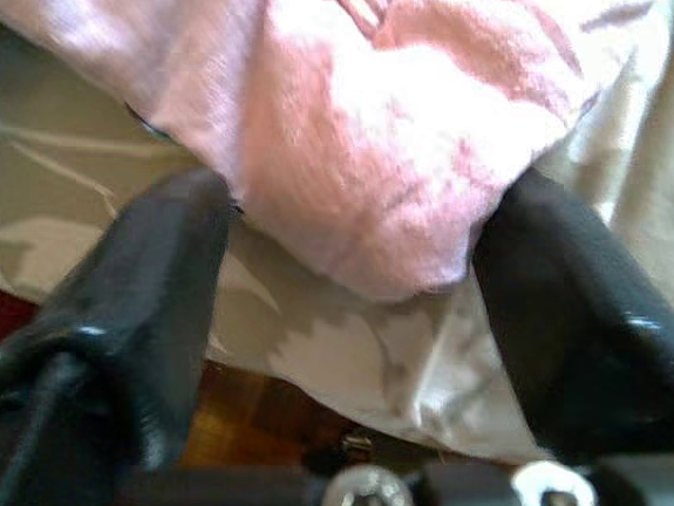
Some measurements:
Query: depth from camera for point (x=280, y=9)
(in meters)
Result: Approximately 0.080 meters
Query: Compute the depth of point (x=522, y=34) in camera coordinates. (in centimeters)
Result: Approximately 7.5 centimeters
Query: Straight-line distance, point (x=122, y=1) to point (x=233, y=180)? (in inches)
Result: Approximately 1.4 inches
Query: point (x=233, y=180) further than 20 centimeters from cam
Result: Nope
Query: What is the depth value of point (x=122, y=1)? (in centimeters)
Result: Approximately 8.2 centimeters
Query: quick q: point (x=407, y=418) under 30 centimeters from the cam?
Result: Yep
